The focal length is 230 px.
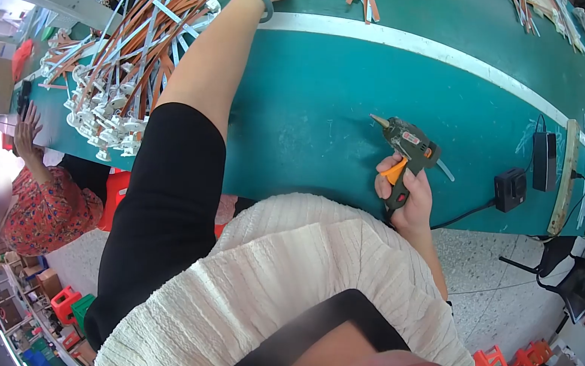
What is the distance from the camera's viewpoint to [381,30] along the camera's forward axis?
313 millimetres

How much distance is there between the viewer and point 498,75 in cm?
28.6

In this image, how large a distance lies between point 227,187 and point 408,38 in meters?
0.432

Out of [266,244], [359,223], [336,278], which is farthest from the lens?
[359,223]

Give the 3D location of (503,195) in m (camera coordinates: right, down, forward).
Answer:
(0.395, 0.030, 0.294)

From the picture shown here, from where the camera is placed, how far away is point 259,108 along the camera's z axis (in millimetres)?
370

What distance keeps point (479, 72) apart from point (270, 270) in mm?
487

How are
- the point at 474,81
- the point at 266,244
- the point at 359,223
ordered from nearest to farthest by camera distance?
the point at 266,244 → the point at 359,223 → the point at 474,81

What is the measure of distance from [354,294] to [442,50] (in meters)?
0.421

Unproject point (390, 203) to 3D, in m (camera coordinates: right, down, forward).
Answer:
(0.140, 0.031, 0.311)

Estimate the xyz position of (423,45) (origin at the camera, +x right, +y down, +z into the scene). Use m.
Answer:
(0.232, -0.239, 0.306)

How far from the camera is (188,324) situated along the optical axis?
10.8 centimetres

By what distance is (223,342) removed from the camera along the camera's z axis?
0.377 feet

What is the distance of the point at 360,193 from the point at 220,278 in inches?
11.24

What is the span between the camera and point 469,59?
0.967 feet

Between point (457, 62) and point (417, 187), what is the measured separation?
0.267 meters

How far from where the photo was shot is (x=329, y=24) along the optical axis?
32.1cm

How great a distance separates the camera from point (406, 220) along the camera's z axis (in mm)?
314

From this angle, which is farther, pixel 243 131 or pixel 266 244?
pixel 243 131

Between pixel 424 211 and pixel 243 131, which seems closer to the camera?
pixel 424 211

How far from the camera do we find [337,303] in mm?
185

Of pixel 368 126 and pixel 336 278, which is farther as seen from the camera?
pixel 368 126

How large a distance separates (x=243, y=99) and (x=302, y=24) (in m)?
0.171
